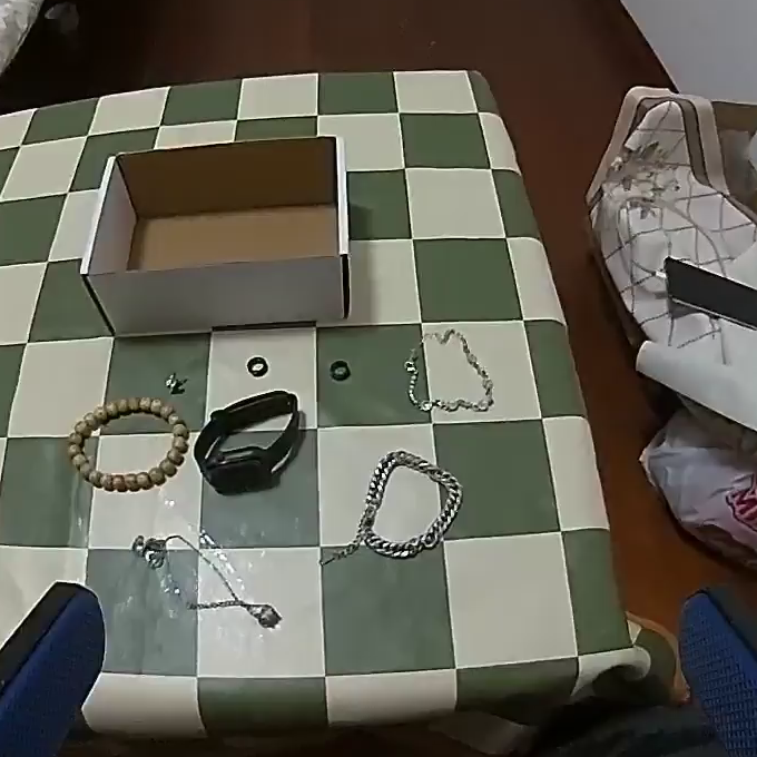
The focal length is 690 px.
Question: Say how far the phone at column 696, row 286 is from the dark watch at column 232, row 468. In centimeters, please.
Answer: Around 66.2 cm, point to point.

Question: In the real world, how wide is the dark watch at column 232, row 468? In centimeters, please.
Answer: Around 7.3 cm across.

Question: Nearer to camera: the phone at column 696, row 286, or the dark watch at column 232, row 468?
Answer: It's the dark watch.

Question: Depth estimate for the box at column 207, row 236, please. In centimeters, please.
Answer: I'd say 52.3 cm.

